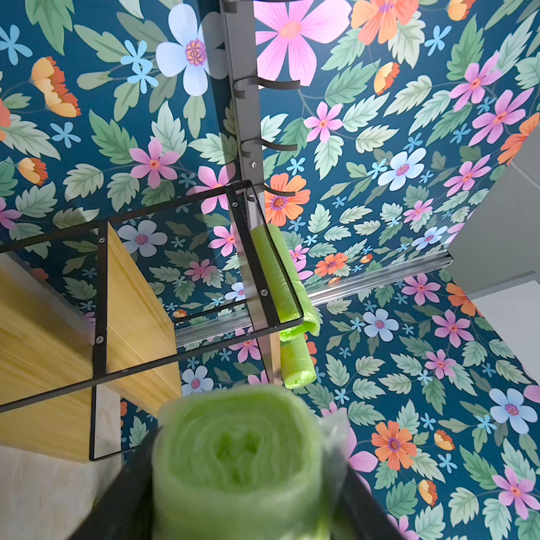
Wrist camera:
Distance from the end of the fingers to the lime green roll near (281, 295), please.
23.4 centimeters.
